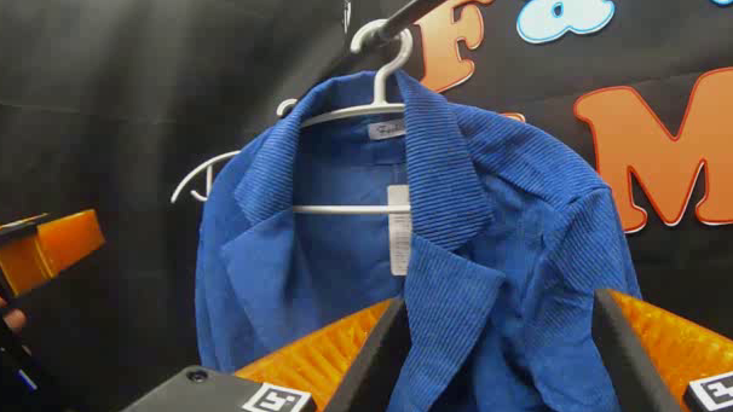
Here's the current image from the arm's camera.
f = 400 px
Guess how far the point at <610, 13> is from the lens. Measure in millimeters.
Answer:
571
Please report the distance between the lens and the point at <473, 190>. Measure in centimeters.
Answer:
28.4
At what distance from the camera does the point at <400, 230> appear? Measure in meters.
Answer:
0.351
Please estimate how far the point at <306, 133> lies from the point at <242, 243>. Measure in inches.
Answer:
5.2
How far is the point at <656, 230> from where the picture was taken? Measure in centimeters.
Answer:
55.0
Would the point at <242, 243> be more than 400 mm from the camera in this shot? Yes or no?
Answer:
No.
